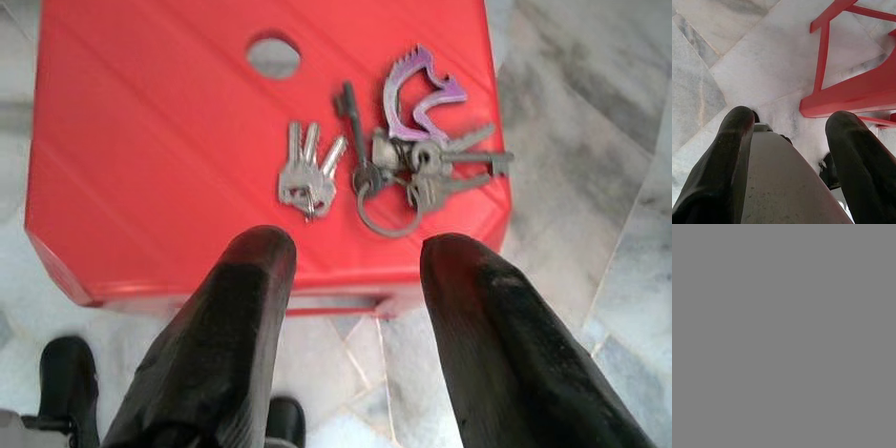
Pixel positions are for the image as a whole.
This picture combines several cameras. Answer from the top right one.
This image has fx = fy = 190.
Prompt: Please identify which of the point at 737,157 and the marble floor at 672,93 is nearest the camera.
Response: the point at 737,157

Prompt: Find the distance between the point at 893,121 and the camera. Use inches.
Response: 24.9 in

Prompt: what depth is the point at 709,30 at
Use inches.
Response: 24.4 in

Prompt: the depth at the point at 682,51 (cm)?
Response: 61.0 cm

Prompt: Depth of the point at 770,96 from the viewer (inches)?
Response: 25.5 in

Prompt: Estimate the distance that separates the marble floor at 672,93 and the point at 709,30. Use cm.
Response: 24.1 cm

